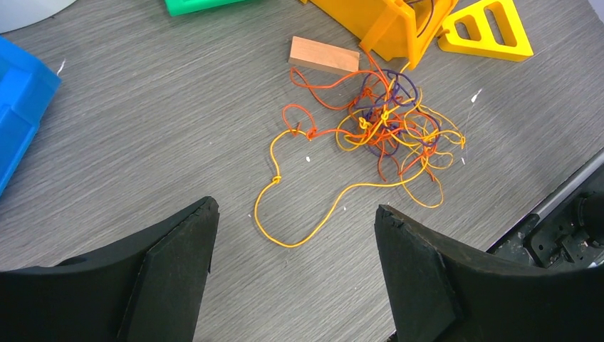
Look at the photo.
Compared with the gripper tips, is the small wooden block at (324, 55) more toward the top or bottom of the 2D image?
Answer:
Top.
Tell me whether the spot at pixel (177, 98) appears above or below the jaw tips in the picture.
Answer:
Above.
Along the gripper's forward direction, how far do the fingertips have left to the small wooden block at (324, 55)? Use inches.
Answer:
9 inches.
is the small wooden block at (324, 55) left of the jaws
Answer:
No.
